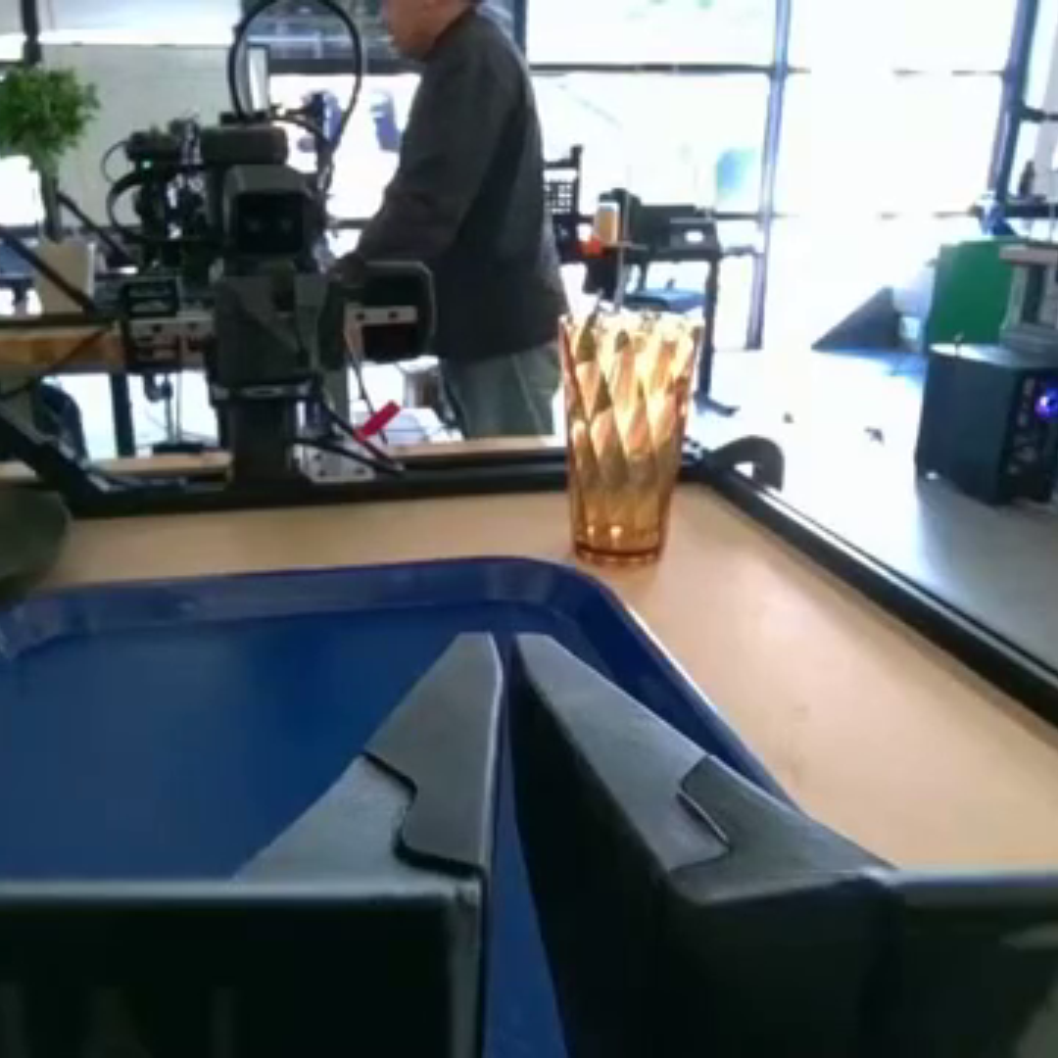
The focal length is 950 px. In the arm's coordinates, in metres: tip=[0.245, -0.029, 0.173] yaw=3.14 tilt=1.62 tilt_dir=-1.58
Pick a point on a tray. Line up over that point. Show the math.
Tray: at (210, 689)
Spot straight below the gripper: below the picture
Gap right in the picture: about -0.129 m
Gap up in the picture: about 0.355 m
Picture right, in the arm's axes = (cos(yaw), sin(yaw)) = (cos(3.14), sin(3.14)) = (-1.000, 0.002)
Picture up, in the arm's axes = (-sin(yaw), cos(yaw)) = (-0.002, -1.000)
Move = gap right * picture right + gap up * picture up = -0.129 * (-1.000, 0.002) + 0.355 * (-0.002, -1.000) = (0.128, -0.355) m
Target = tip + move = (0.245, -0.029) + (0.128, -0.355) = (0.373, -0.384) m
Length of the move = sqrt(0.128^2 + (-0.355)^2) = 0.377 m
Lined up already (within 0.02 m)? 0.377 >= 0.02, so no
